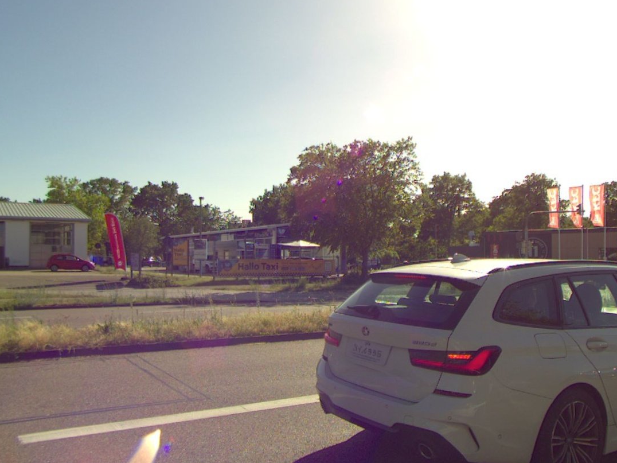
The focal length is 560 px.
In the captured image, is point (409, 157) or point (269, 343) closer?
point (269, 343)

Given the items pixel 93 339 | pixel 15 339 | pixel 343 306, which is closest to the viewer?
pixel 343 306

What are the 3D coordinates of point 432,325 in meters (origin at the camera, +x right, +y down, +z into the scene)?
(0.75, 0.55, 3.44)

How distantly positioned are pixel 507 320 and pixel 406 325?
2.20ft

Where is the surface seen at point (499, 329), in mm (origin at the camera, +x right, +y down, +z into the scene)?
(1176, 580, 3516)

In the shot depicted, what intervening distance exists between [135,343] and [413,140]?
2768 cm

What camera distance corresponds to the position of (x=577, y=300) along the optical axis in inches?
157

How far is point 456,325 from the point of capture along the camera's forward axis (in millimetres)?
3435

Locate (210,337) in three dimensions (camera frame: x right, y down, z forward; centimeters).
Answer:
(-158, 164, 903)

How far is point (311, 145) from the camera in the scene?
3194 cm

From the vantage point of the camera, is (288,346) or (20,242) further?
(20,242)

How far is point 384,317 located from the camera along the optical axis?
3.77m

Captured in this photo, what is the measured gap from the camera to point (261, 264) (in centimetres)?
3514

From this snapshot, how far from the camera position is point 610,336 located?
3.94 meters

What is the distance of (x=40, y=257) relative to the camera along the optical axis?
52.3 meters

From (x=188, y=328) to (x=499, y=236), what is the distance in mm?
75017

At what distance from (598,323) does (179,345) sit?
20.4ft

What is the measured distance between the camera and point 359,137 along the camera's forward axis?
109ft

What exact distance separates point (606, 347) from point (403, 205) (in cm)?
2980

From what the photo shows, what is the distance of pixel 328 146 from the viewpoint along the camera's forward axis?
112 feet

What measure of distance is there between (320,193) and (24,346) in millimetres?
23902

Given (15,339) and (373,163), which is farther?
(373,163)

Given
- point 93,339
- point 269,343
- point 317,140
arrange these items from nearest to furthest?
1. point 93,339
2. point 269,343
3. point 317,140
